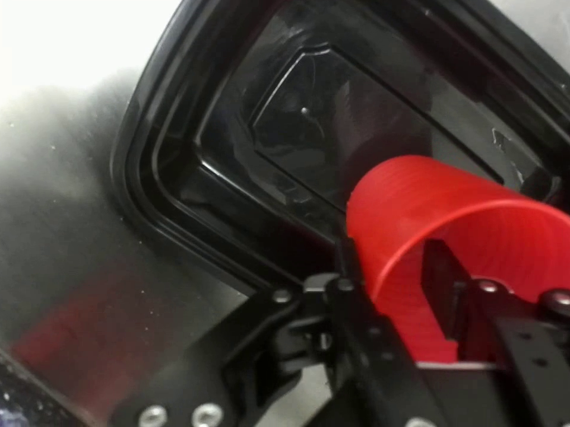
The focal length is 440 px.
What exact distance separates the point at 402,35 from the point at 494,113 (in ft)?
0.187

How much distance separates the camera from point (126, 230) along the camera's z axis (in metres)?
0.206

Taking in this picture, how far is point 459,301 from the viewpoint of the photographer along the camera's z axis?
5.22 inches

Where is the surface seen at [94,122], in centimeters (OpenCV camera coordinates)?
(-9.0, -4.3, 21.5)

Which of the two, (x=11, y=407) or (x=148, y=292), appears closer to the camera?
(x=11, y=407)

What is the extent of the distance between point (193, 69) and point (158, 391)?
0.446 ft

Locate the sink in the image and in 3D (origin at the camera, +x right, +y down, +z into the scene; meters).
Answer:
(25,237), at (-0.087, 0.008, 0.153)

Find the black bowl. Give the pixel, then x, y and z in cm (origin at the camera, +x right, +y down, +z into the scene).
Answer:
(297,143), at (0.7, -3.6, 22.3)

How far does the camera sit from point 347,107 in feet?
0.697

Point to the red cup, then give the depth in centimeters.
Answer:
(399, 189), 16.6 centimeters

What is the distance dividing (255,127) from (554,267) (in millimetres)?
147

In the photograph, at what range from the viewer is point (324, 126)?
21.8 cm

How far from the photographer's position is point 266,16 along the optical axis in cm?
19.3

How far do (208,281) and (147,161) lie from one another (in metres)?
0.075

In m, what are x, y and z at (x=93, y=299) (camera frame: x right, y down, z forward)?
(-0.071, 0.032, 0.167)

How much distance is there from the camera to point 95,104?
0.216 m

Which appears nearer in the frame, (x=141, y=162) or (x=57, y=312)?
(x=57, y=312)

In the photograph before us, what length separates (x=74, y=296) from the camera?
16.1 cm

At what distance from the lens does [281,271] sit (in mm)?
218

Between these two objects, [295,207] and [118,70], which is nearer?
[118,70]
